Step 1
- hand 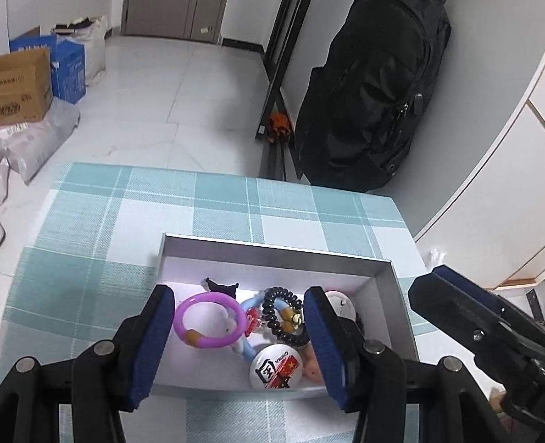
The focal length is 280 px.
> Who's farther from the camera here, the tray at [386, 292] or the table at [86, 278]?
the tray
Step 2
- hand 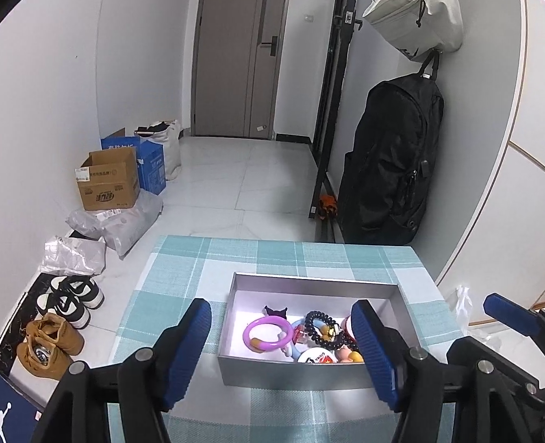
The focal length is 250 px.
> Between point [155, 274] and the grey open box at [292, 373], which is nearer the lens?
the grey open box at [292, 373]
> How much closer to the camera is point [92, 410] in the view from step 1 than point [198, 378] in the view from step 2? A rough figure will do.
154 mm
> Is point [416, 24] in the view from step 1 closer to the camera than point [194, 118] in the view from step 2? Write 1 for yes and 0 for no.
1
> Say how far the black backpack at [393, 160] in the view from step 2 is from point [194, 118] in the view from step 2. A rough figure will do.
~2344 mm
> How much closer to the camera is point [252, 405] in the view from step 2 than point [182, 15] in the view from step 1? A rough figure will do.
1571 mm
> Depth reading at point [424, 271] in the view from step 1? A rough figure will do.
~317 mm
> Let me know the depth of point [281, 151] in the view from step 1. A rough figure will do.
~1085 mm
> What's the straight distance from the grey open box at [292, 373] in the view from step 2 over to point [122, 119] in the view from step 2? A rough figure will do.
~1579 mm
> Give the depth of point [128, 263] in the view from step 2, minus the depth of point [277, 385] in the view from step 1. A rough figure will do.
690 mm
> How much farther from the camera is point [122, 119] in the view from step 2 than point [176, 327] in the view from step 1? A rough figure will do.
1035 mm
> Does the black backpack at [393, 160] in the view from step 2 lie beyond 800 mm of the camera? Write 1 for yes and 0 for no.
0
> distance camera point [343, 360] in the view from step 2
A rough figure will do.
~214 mm
